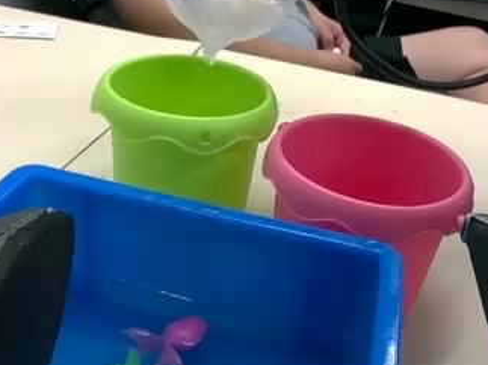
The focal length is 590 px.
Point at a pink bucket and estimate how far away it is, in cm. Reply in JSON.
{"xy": [346, 172], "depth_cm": 38.3}
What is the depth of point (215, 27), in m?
0.40
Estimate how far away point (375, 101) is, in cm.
68.2
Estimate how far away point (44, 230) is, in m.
0.08
